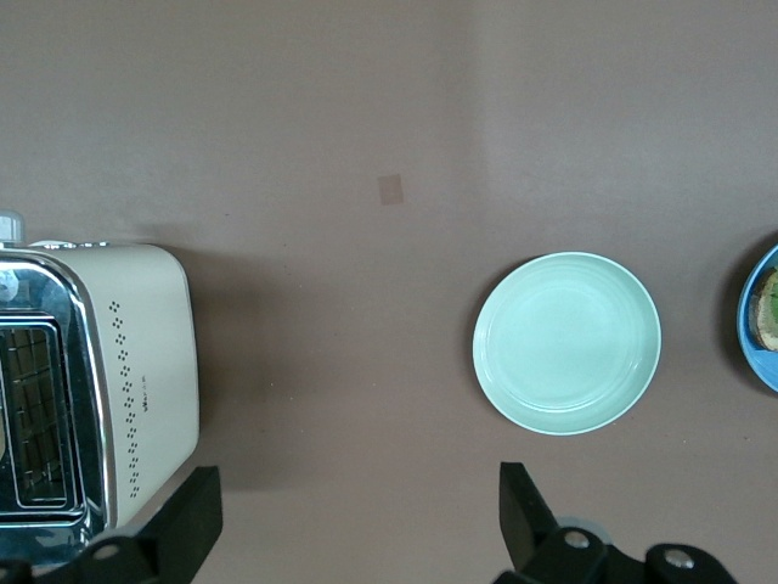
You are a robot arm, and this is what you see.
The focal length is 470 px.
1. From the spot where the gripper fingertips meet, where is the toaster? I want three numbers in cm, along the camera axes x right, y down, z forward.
[-20.6, 2.6, 18.3]
